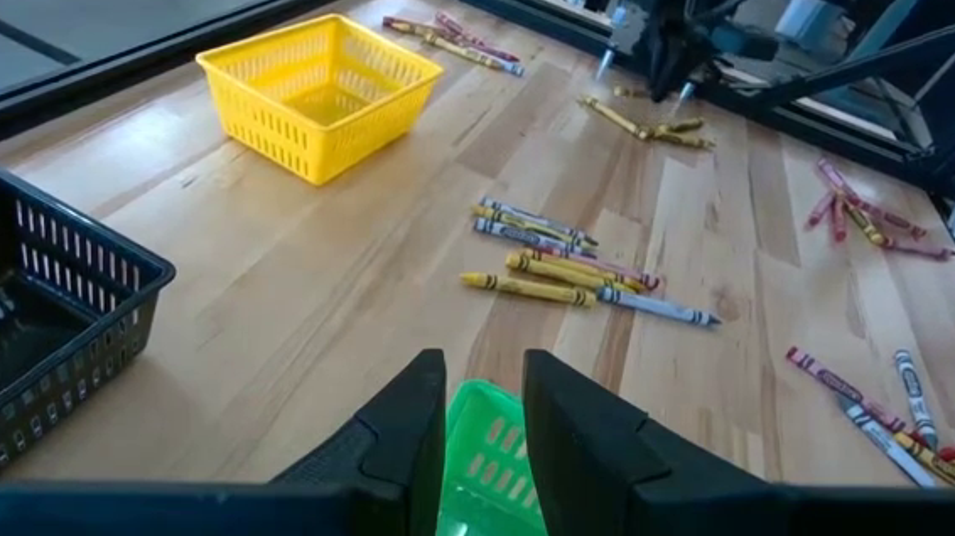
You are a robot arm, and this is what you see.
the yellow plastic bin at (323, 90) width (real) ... 133 mm
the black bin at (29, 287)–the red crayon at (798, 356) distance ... 466 mm
